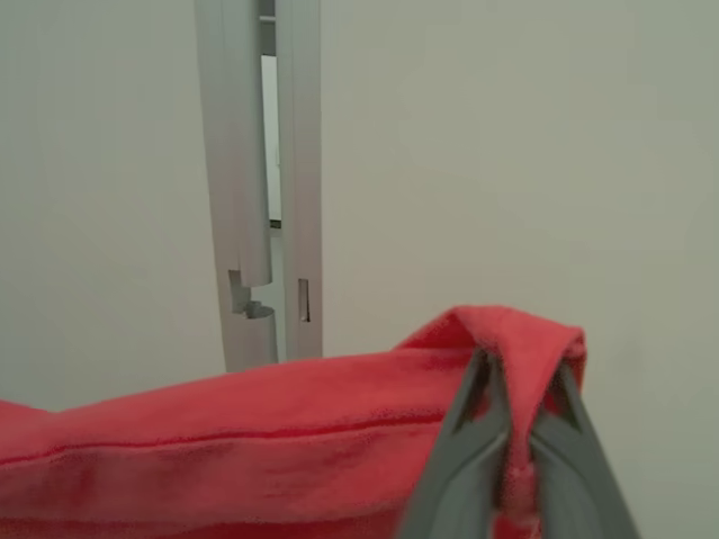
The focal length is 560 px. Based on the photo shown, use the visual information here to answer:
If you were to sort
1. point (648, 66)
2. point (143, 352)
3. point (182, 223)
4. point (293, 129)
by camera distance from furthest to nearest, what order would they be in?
point (143, 352) → point (182, 223) → point (293, 129) → point (648, 66)

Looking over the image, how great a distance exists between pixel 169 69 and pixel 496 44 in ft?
0.741

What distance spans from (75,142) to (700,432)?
52.4cm

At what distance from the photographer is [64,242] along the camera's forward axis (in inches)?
19.18

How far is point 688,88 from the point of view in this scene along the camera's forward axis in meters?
0.338

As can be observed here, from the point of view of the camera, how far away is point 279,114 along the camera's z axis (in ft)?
1.378

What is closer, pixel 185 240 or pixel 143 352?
pixel 185 240

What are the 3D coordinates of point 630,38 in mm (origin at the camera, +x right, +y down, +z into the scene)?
(174, -152, 342)

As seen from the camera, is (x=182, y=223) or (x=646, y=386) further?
(x=182, y=223)

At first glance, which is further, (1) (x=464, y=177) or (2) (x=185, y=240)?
(2) (x=185, y=240)

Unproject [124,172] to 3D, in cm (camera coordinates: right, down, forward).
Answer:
(-16.6, -6.9, 45.9)

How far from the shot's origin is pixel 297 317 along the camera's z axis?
0.458 m

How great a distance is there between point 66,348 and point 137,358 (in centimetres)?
6.0

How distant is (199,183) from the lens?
44.7 cm

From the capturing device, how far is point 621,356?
0.395 metres

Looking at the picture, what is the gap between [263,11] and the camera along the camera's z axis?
0.408 metres

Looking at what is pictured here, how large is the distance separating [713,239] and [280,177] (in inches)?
12.45

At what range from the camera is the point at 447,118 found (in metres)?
0.387

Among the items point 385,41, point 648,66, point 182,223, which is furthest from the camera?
point 182,223

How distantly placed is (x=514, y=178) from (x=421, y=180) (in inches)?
2.62

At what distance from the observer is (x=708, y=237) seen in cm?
35.6

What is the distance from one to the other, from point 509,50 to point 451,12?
4.4cm

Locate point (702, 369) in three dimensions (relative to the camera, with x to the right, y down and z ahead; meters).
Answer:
(0.262, 0.077, 0.380)
